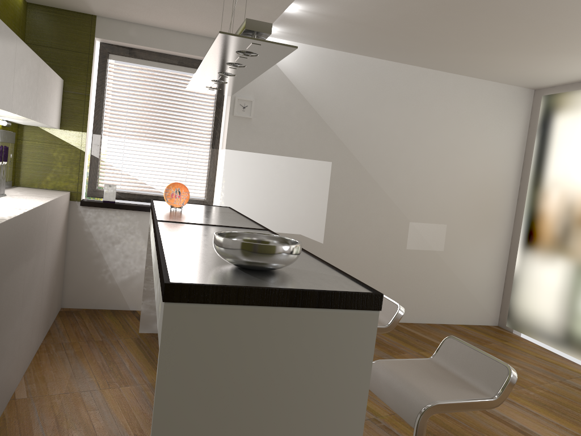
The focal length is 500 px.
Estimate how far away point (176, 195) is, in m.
3.54
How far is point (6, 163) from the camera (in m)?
3.52
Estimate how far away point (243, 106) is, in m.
4.79
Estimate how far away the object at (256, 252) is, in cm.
177.3
